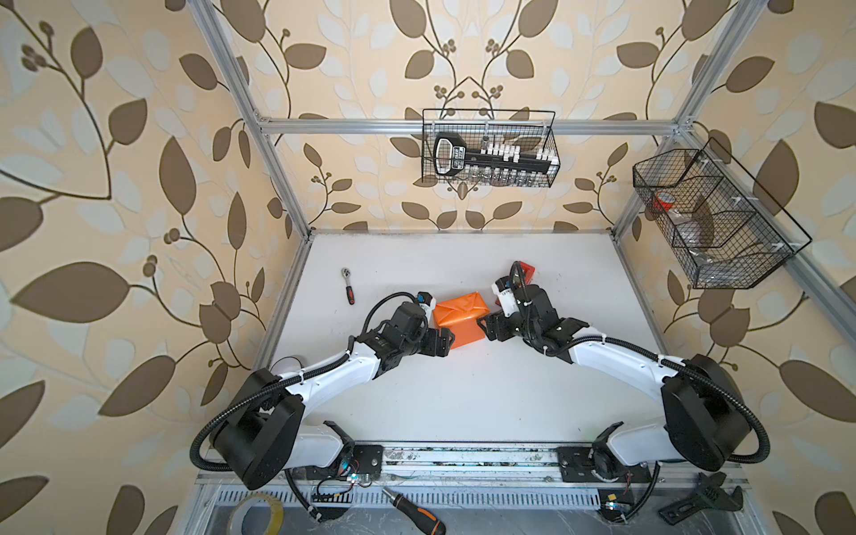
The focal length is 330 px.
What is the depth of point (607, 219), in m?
1.218
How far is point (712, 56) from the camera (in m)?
0.794
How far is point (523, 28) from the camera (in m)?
0.762
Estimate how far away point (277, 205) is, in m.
1.106
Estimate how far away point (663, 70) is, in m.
0.830
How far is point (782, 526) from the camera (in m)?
0.662
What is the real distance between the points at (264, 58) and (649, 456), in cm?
119.2
